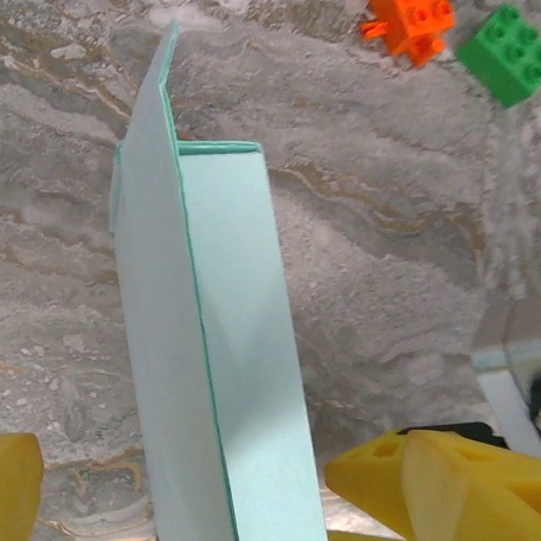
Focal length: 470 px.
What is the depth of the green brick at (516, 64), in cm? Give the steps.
Real size ≈ 4.7 cm
Edge pixels: (482, 28), (538, 87)
Apparent size = sqrt((538 - 482)^2 + (87 - 28)^2) = 81 px
Distance from the camera = focal length * real size / apparent size = 470 * 4.7 / 81 = 27.3 cm
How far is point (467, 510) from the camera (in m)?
0.07
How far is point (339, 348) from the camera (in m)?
0.24
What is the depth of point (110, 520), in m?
0.21
